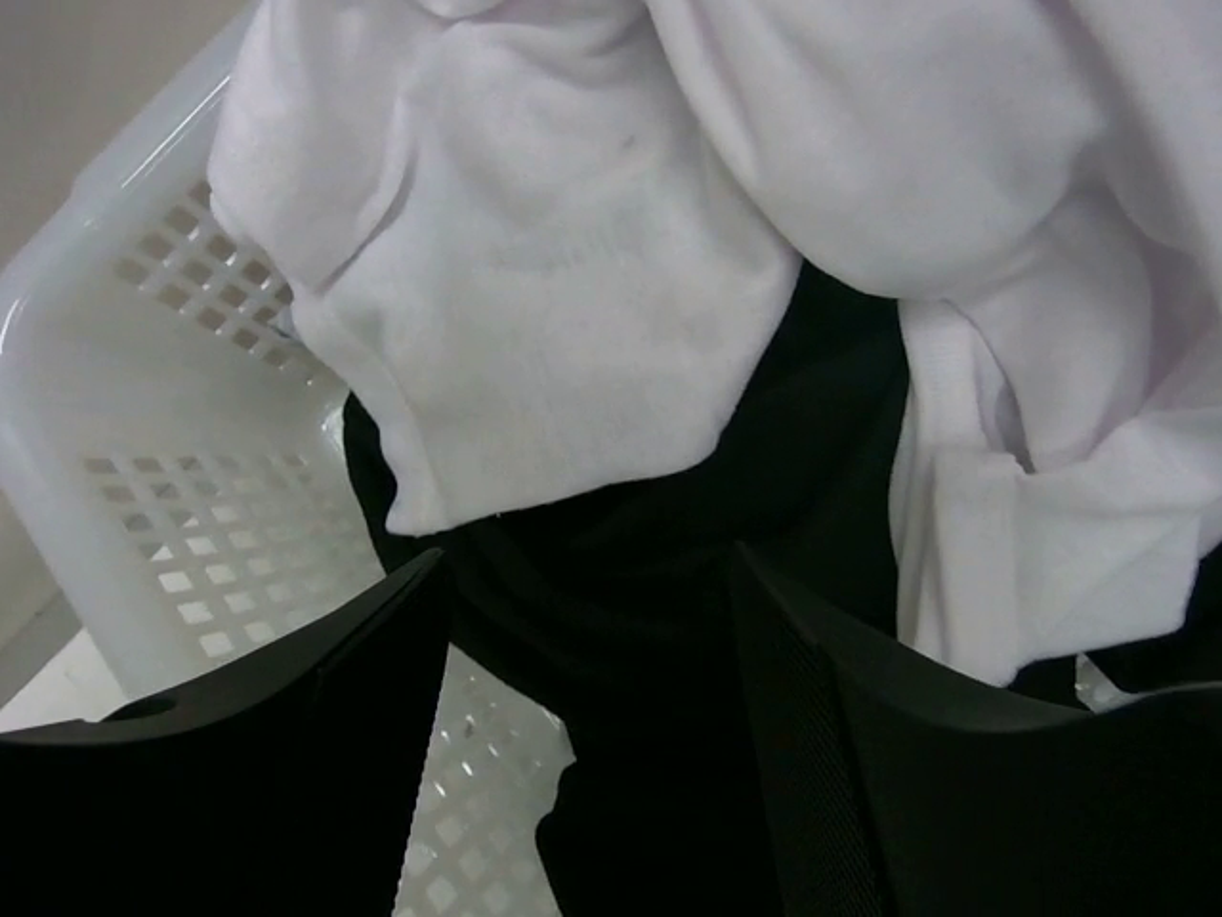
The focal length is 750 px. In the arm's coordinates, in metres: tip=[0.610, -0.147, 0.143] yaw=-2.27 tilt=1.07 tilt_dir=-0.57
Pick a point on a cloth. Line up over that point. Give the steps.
Cloth: pixel (592, 602)
Where the gripper would land: (634, 571)
Offset right in the picture ≈ -0.013 m
Offset up in the picture ≈ -0.008 m
Picture right, in the arm's axes = (cos(yaw), sin(yaw)) = (cos(-2.27), sin(-2.27)) = (-0.644, -0.765)
Picture up, in the arm's axes = (-sin(yaw), cos(yaw)) = (0.765, -0.644)
Move = offset right · picture right + offset up · picture up = -0.013 · (-0.644, -0.765) + (-0.008) · (0.765, -0.644) = (0.002, 0.015) m
New position = tip + move = (0.610, -0.147) + (0.002, 0.015) = (0.612, -0.132) m
Distance to move = √(0.002² + 0.015²) = 0.015 m
Lined up before moving (within 0.02 m)? 0.015 < 0.02, so yes
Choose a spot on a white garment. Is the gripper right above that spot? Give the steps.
White garment: pixel (995, 163)
Where the gripper would land: (634, 571)
Offset right in the picture ≈ 0.076 m
Offset up in the picture ≈ 0.063 m
Picture right, in the arm's axes = (cos(yaw), sin(yaw)) = (cos(-2.27), sin(-2.27)) = (-0.644, -0.765)
Picture up, in the arm's axes = (-sin(yaw), cos(yaw)) = (0.765, -0.644)
Move = offset right · picture right + offset up · picture up = 0.076 · (-0.644, -0.765) + 0.063 · (0.765, -0.644) = (-0.001, -0.099) m
New position = tip + move = (0.610, -0.147) + (-0.001, -0.099) = (0.609, -0.246) m
Distance to move = √((-0.001)² + (-0.099)²) = 0.099 m
Lined up (within 0.02 m)? 0.099 ≥ 0.02, so no
